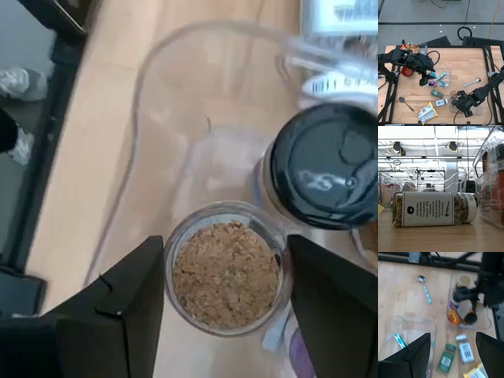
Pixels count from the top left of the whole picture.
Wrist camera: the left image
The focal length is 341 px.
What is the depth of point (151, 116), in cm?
23.4
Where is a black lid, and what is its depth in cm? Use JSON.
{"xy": [336, 167], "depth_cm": 11.2}
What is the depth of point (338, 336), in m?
0.073
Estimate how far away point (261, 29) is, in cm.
22.9
